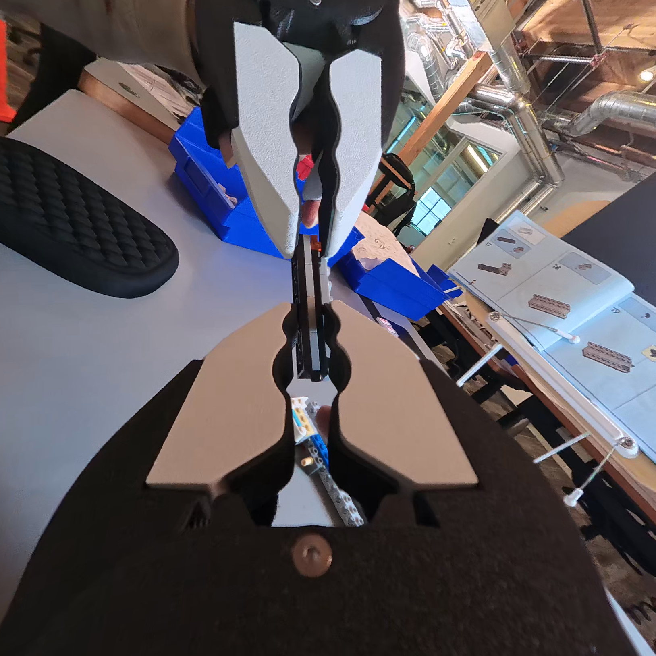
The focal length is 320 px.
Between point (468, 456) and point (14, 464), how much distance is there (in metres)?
0.19

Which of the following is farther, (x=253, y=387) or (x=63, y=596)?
(x=253, y=387)

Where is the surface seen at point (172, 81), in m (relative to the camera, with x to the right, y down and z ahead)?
(-0.447, -0.705, 0.903)

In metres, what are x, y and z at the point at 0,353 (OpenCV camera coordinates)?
(-0.176, 0.013, 0.165)

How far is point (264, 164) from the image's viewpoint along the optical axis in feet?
0.43

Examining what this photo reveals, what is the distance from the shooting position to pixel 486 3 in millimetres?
3127

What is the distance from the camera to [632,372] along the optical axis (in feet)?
1.26

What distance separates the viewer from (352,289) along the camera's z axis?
0.69 metres

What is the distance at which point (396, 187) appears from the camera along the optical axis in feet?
15.08

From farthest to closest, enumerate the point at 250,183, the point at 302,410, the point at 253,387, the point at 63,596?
the point at 302,410 → the point at 250,183 → the point at 253,387 → the point at 63,596

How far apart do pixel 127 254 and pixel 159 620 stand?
280 millimetres

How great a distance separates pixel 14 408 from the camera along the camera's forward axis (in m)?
0.15

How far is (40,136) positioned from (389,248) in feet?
2.14

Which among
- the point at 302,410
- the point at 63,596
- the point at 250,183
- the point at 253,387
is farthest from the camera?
the point at 302,410

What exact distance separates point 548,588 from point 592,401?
0.43 metres

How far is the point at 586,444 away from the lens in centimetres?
138.3

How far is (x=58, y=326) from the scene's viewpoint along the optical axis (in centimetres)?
19.8

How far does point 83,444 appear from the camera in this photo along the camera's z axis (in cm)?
16.2

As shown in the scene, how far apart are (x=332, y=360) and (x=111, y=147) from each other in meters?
0.51

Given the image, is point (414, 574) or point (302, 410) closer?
point (414, 574)

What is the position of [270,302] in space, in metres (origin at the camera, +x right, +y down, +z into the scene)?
(-0.075, -0.034, 0.413)

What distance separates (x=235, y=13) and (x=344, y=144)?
0.06 m

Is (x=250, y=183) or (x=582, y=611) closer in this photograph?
(x=582, y=611)
